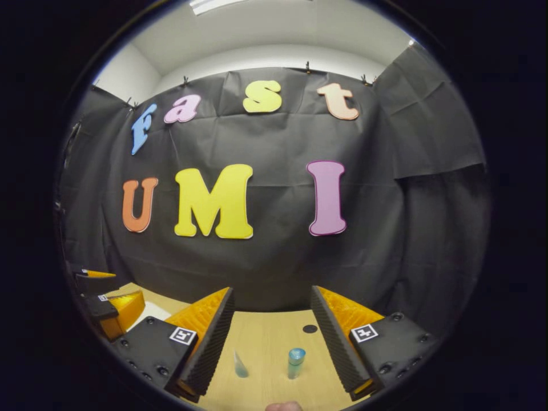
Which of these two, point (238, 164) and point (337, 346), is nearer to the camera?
point (337, 346)

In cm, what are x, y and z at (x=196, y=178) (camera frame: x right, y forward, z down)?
(-31.3, 70.7, -13.1)

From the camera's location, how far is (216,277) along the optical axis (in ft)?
2.25

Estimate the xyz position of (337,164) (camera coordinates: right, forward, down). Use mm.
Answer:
(253, 704, -189)

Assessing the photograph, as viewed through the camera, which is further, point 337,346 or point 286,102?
point 286,102

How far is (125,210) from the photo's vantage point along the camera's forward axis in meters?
0.71

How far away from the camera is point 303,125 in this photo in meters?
0.72

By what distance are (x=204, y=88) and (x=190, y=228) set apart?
0.81 metres

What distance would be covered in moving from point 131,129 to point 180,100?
33.8cm

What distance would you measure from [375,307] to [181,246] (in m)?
0.98

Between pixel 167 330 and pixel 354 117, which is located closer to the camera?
pixel 167 330

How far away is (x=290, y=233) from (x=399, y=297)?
2.340 feet

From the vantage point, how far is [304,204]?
27.01 inches

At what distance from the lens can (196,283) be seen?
703mm

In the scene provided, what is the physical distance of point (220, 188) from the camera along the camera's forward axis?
27.45 inches

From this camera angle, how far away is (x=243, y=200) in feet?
2.27

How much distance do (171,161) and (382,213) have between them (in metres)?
0.96

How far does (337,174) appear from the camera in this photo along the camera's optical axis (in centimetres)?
70.1

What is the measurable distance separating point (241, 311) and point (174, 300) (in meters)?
0.36

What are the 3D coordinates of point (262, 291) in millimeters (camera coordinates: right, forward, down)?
(-47, 684, 395)

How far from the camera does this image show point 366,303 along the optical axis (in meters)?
0.69
